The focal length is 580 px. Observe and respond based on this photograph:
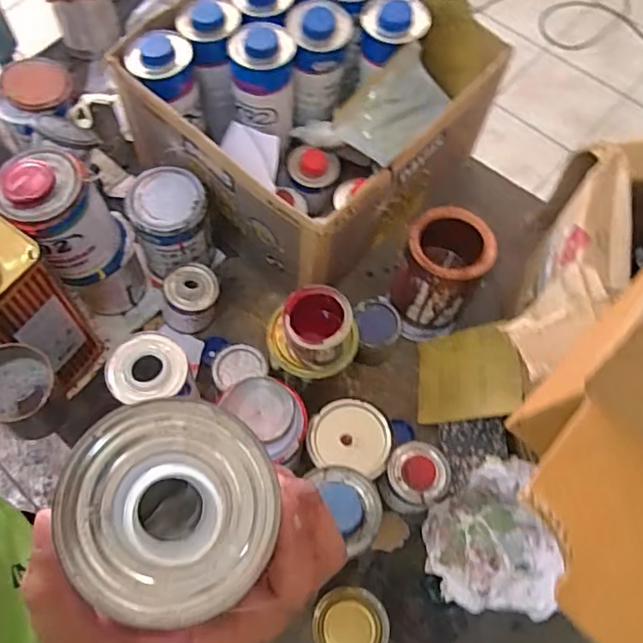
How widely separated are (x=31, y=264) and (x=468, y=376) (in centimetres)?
53.5

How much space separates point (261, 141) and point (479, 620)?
0.685m

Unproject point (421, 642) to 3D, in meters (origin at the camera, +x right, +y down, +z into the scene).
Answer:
(0.117, 0.378, 0.661)

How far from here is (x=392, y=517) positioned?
73.5 cm

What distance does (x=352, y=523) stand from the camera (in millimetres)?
512

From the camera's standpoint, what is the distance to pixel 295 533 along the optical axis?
0.201 metres

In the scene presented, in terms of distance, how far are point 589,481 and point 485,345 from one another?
17.39 inches

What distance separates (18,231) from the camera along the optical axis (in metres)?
0.587

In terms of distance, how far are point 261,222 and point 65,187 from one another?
0.764 feet

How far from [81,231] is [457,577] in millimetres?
569

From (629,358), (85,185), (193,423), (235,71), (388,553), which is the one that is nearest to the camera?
(193,423)

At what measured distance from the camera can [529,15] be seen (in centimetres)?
237.7

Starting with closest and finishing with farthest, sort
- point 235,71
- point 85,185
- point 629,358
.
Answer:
point 629,358 < point 85,185 < point 235,71

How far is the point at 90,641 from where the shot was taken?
19.9 centimetres

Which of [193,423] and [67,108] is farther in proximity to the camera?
[67,108]

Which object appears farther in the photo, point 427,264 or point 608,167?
point 427,264

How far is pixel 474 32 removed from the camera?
82.8 centimetres

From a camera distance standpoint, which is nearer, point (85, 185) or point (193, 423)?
point (193, 423)

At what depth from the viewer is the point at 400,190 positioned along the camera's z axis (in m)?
0.768

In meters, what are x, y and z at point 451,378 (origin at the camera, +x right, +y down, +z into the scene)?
(0.169, 0.077, 0.771)

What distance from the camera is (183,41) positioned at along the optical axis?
2.558 ft

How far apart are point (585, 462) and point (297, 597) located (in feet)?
0.675

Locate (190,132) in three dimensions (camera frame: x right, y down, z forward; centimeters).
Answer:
(-16.1, -22.8, 70.8)
